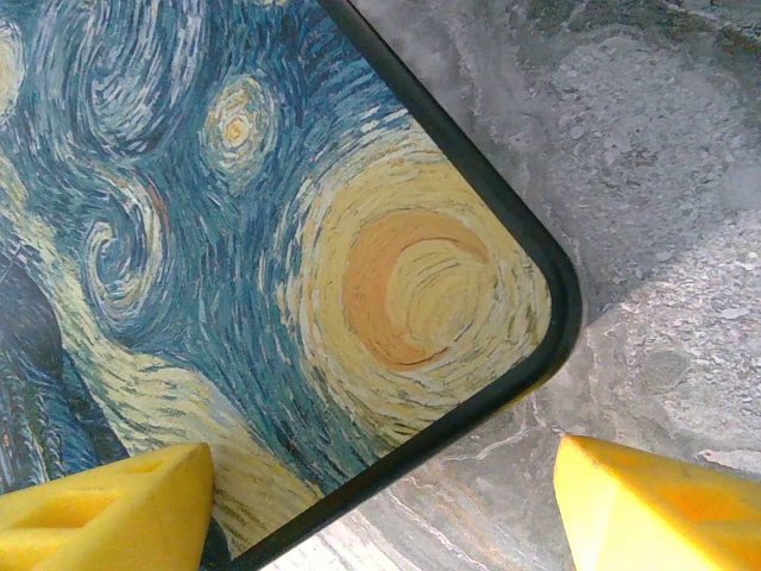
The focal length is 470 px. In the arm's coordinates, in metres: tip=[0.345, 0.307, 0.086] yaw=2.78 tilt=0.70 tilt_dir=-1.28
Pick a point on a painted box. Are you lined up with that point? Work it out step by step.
Painted box: pixel (238, 238)
Going straight down, the gripper lands at: (387, 461)
Error right in the picture ≈ -0.028 m
Error up in the picture ≈ 0.047 m
Picture right, in the arm's axes = (cos(yaw), sin(yaw)) = (cos(2.78), sin(2.78)) = (-0.935, 0.354)
Picture up, in the arm's axes = (-sin(yaw), cos(yaw)) = (-0.354, -0.935)
Move = error right × picture right + error up × picture up = -0.028 × (-0.935, 0.354) + 0.047 × (-0.354, -0.935) = (0.010, -0.054) m
New position = tip + move = (0.345, 0.307) + (0.010, -0.054) = (0.355, 0.253) m
Length of the move = √(0.010² + (-0.054)²) = 0.055 m
Lined up (within 0.02 m)? 0.055 ≥ 0.02, so no
